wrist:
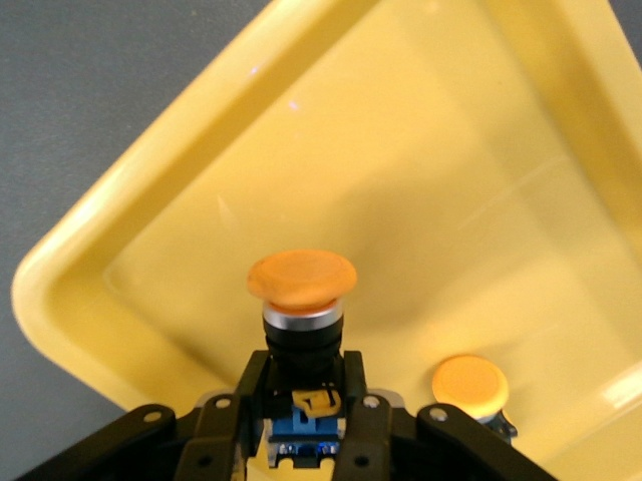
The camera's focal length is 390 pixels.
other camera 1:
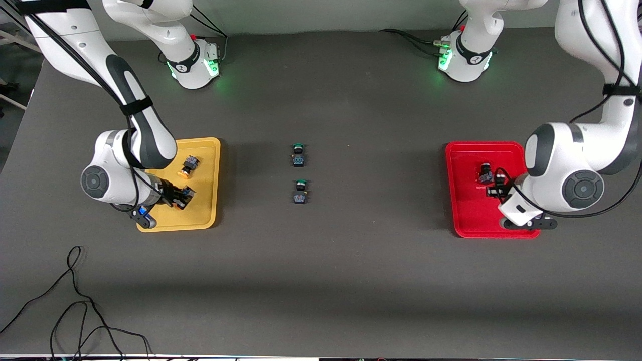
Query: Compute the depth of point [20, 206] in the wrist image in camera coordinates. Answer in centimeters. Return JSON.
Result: {"answer_cm": 18.1}
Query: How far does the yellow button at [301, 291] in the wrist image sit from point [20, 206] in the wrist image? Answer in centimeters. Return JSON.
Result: {"answer_cm": 14.9}
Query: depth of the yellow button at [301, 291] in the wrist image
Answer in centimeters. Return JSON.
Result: {"answer_cm": 12.9}
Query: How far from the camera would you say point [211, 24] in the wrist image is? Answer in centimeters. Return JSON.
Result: {"answer_cm": 16.0}
